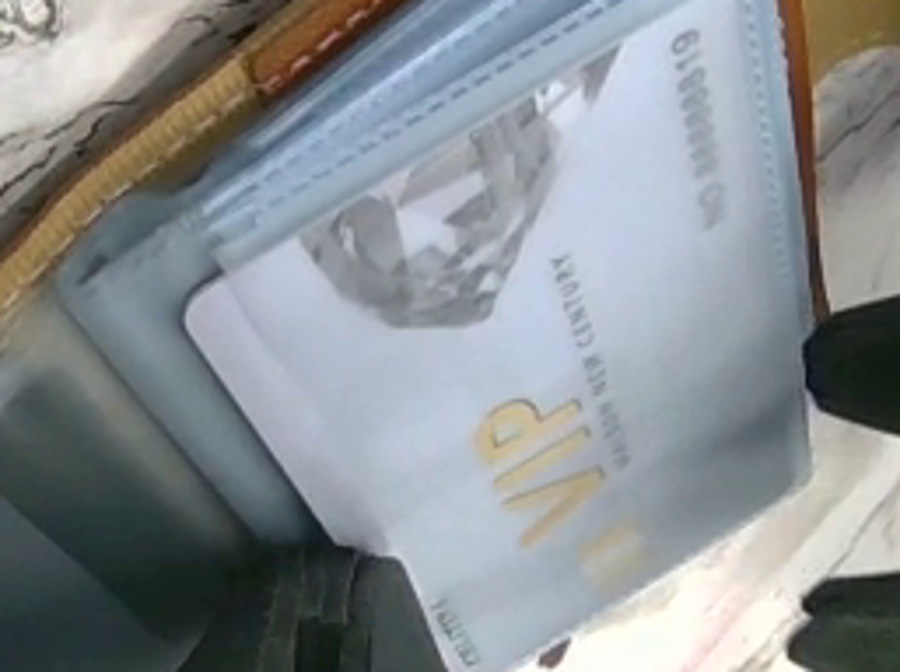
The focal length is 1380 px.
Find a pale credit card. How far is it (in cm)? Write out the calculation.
Position in the image: (516, 369)
Opposite edges: (315, 515), (789, 184)
Apparent size = sqrt((789 - 315)**2 + (515 - 184)**2) = 578 px
Actual size ~ 5.8 cm
Distance = focal length * actual size / apparent size = 1380 * 5.8 / 578 = 13.8 cm
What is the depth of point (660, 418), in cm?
15.6
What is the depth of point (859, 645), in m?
0.145
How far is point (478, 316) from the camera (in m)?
0.129
